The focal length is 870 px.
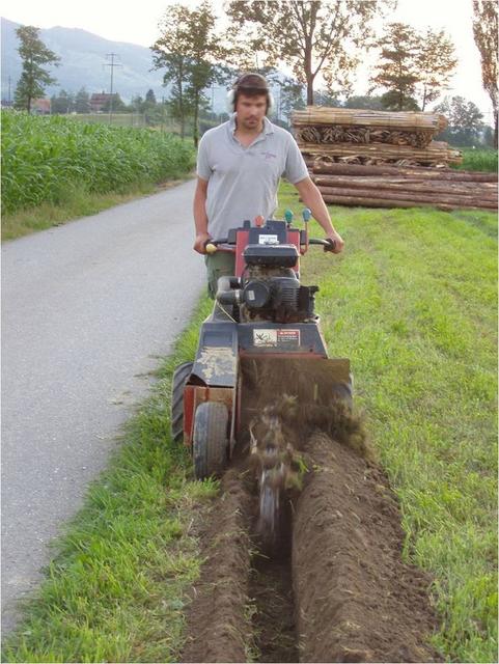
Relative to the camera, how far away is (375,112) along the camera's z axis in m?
22.6

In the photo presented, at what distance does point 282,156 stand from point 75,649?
324 cm

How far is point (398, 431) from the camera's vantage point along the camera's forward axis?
208 inches

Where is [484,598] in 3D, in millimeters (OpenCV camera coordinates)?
(928, 1049, 3418)

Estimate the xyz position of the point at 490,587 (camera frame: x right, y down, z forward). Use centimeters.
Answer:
(97, 103, 351)

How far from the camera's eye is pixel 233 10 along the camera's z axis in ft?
104

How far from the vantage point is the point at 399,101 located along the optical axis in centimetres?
4091

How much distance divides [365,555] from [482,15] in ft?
166

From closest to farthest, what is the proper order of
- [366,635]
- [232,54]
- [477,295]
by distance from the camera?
1. [366,635]
2. [477,295]
3. [232,54]

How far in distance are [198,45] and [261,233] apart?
1248 inches

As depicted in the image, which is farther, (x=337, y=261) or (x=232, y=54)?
(x=232, y=54)

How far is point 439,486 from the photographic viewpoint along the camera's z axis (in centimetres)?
451

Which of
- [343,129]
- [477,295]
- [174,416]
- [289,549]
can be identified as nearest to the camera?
[289,549]

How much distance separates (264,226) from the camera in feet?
16.4

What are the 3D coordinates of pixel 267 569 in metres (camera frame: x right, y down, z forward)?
(0.08, 1.09, 3.98)

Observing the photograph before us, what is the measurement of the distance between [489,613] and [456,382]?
3.26m

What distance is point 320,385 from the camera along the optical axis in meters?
4.73

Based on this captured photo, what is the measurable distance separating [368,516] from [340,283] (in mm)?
5831

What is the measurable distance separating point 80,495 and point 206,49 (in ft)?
106

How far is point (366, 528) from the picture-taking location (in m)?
3.89

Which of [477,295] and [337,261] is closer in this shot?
[477,295]

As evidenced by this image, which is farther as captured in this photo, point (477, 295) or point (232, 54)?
point (232, 54)

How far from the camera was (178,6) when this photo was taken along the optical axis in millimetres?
33812
